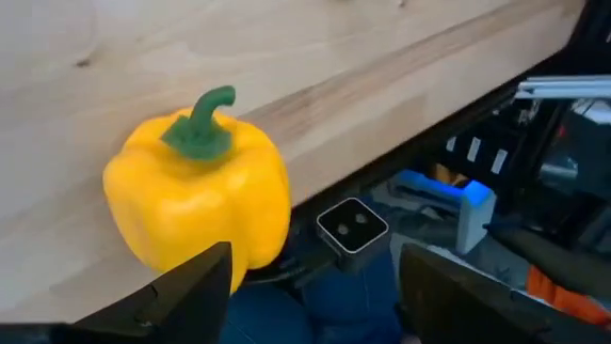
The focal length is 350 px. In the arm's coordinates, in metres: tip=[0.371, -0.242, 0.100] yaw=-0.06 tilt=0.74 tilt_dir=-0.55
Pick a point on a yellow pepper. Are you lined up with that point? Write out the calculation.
Yellow pepper: at (196, 192)
Where the gripper would land if it went straight down: (233, 193)
Error right in the picture ≈ -0.013 m
Error up in the picture ≈ 0.004 m
Picture right, in the arm's axes = (cos(yaw), sin(yaw)) = (cos(-0.06), sin(-0.06)) = (0.998, -0.060)
Picture up, in the arm's axes = (-sin(yaw), cos(yaw)) = (0.060, 0.998)
Move = error right × picture right + error up × picture up = -0.013 × (0.998, -0.060) + 0.004 × (0.060, 0.998) = (-0.013, 0.005) m
Target = tip + move = (0.371, -0.242) + (-0.013, 0.005) = (0.358, -0.237) m
Distance to move = √((-0.013)² + 0.005²) = 0.014 m
Lined up (within 0.02 m)? 0.014 < 0.02, so yes
